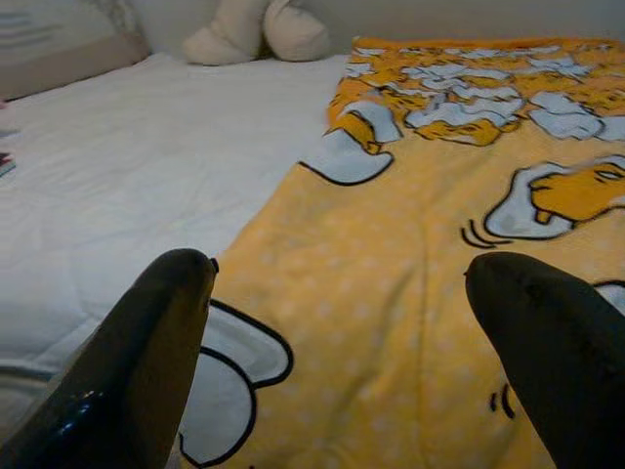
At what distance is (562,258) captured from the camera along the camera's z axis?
1.078 feet

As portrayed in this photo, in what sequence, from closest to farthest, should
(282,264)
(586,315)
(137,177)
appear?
(586,315) → (282,264) → (137,177)

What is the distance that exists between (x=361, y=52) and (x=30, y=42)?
2.967ft

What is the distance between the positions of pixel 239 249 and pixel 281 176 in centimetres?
18.4

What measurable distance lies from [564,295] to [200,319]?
0.076 m

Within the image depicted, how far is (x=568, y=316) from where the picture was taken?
0.068m

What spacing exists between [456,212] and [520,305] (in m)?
0.325

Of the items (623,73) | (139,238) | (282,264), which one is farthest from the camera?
(623,73)

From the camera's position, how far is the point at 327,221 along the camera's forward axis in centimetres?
39.4

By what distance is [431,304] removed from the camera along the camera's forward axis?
31.1cm

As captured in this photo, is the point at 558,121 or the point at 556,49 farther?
the point at 556,49

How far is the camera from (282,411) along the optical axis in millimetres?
299

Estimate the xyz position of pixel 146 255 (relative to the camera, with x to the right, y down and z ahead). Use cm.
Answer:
(-16.7, 2.4, 40.3)

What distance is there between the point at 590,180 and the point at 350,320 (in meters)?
0.321

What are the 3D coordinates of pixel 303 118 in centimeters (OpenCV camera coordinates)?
(-1.5, -20.8, 73.3)

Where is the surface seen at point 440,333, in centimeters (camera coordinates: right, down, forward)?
(9.7, 7.7, 29.8)

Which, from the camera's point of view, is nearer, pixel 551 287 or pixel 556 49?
pixel 551 287

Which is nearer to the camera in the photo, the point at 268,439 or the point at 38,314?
the point at 268,439

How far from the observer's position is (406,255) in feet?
1.128

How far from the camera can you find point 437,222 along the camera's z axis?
0.379m

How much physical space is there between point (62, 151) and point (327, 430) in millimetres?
626

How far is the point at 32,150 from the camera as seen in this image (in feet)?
2.196

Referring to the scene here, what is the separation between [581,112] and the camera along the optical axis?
24.76 inches
